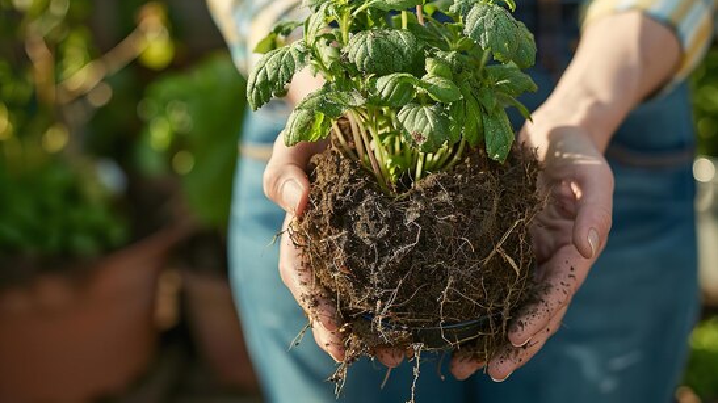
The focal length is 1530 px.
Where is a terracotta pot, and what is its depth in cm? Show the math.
Position in the image: (217, 328)
Edge pixels: (190, 269), (242, 389)
Size in the image = sqrt((242 - 190)^2 + (389 - 269)^2) = 131 px
Real size ≈ 15.0 cm
Distance = focal length * real size / size in the image = 1530 * 15.0 / 131 = 175.2 cm
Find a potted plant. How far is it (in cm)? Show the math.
Position in the image: (205, 194)
Edge pixels: (187, 68), (226, 386)
Size in the image = sqrt((226 - 187)^2 + (386 - 68)^2) = 320 px
Real size ≈ 35.9 cm
Distance = focal length * real size / size in the image = 1530 * 35.9 / 320 = 171.6 cm
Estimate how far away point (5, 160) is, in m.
1.678
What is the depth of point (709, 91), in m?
1.782
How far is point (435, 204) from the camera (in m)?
0.939
